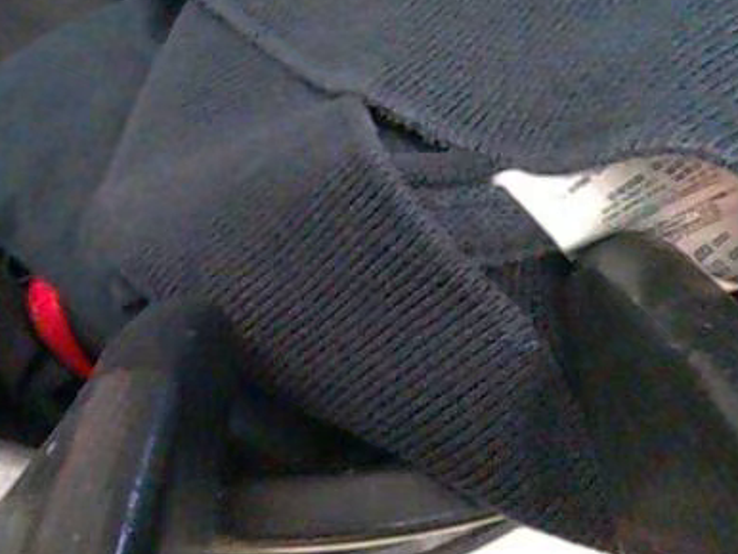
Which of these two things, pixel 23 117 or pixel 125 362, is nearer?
pixel 125 362

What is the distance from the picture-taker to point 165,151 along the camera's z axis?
0.417 feet

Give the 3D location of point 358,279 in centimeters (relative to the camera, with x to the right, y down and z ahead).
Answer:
(-0.2, 0.1, 10.4)

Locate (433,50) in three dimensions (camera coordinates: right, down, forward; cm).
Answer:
(0.9, -3.2, 11.4)

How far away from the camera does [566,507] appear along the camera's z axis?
101 mm

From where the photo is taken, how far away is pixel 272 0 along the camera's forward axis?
0.128 meters

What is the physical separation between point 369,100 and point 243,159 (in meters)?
0.020

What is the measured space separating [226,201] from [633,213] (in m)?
0.055

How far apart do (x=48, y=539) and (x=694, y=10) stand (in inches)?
3.74

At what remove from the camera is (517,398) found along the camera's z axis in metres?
0.101

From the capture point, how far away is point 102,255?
0.411 ft

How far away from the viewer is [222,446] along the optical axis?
91mm

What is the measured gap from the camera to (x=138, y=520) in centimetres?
5.9

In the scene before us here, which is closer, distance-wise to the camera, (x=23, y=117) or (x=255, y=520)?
(x=255, y=520)

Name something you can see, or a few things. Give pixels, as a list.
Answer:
- hanger [52,323]

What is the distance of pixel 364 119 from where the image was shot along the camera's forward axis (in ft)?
0.351

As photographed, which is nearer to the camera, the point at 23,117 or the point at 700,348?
the point at 700,348

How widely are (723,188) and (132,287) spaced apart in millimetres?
84
